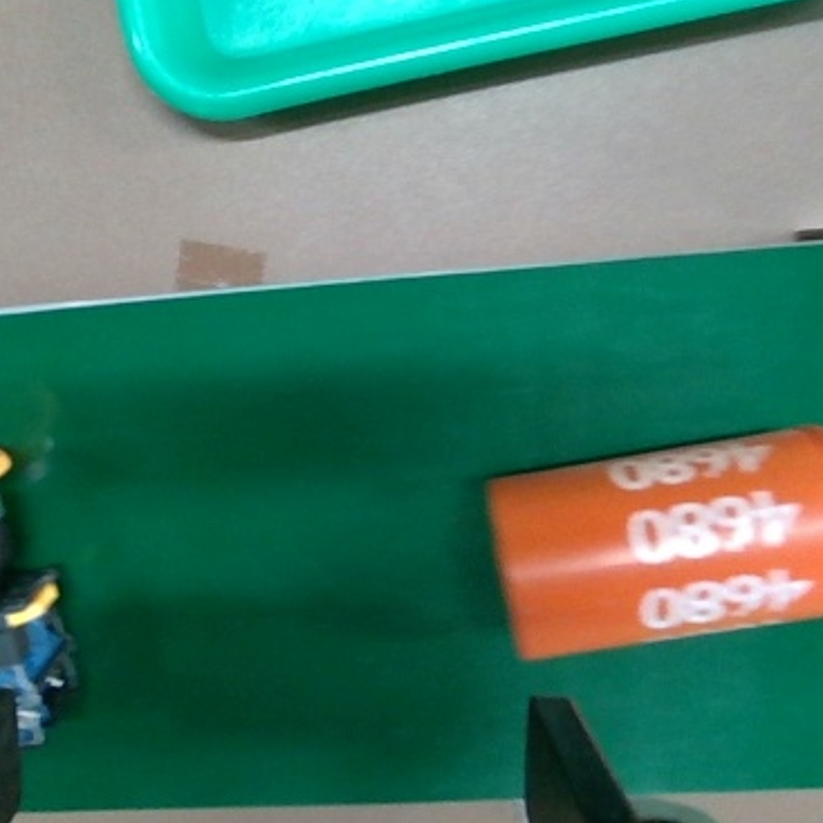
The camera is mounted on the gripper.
- How much do I need to move up or down, in my own frame, to center the gripper on the cylinder seen at 687,534?
[A] down 0.024 metres
[B] up 0.024 metres
- B
- left or right for the cylinder seen at 687,534
[A] right
[B] left
- A
- If the hand keeps moving straight where it points, how far until the fingertips are level with the cylinder seen at 687,534?
[A] 0.041 metres
[B] 0.079 metres
- A
